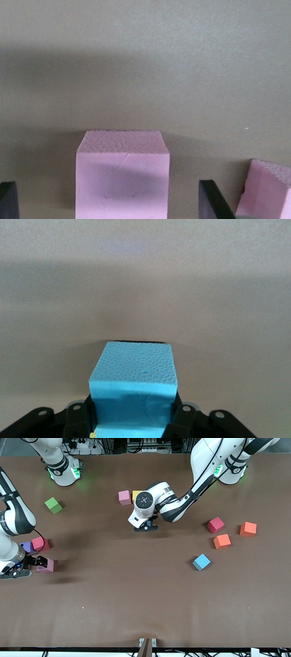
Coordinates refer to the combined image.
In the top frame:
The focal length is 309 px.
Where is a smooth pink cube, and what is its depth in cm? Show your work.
Location: (122, 187)
Edges: (75, 189), (168, 190)
Size in pixels = √((168 - 75)² + (190 - 189)²) = 93 px
Physical size ≈ 5.8 cm
Distance from the camera = focal length × physical size / size in pixels = 309 × 5.8 / 93 = 19.3 cm
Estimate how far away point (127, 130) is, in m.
0.249
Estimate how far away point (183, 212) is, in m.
0.254
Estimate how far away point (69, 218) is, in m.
0.254
